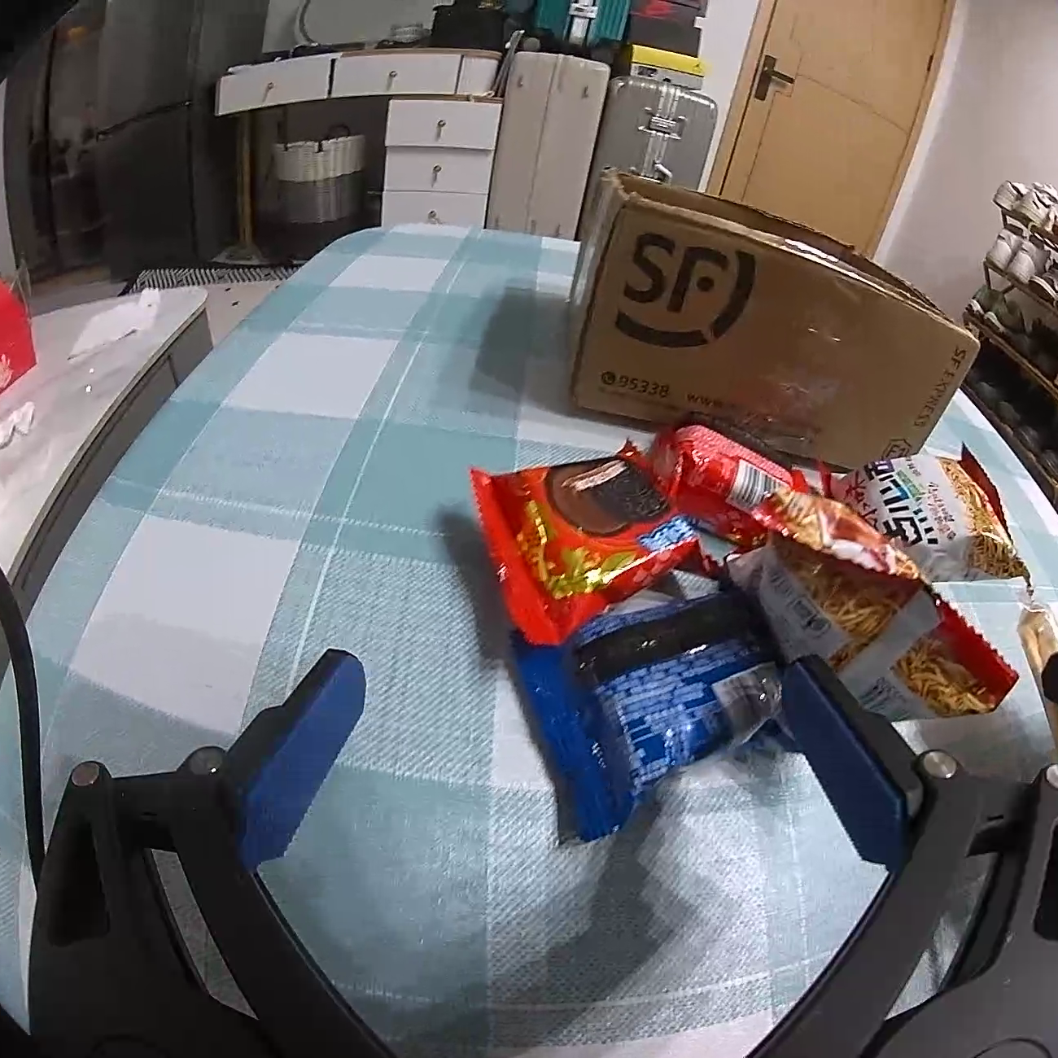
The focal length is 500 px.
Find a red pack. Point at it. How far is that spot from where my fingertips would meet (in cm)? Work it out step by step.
Where the fingertips would meet: at (575, 640), depth ≈ 13.1 cm
Red pack: at (588, 534), depth ≈ 18.1 cm
Ahead = object depth − fingertip depth = 18.1 − 13.1 = 5.0 cm
Right of the fingertips ≈ 0.5 cm
Down from the fingertips ≈ -2.6 cm
Distance = √(ahead² + right² + down²) = √(5.0² + 0.5² + (-2.6)²) = 5.7 cm
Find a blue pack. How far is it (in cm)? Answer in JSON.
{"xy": [648, 692], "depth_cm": 14.7}
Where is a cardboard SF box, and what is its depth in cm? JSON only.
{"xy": [706, 303], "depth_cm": 23.7}
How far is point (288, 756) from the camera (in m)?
0.068
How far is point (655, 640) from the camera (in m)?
0.160
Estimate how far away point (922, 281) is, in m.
2.192
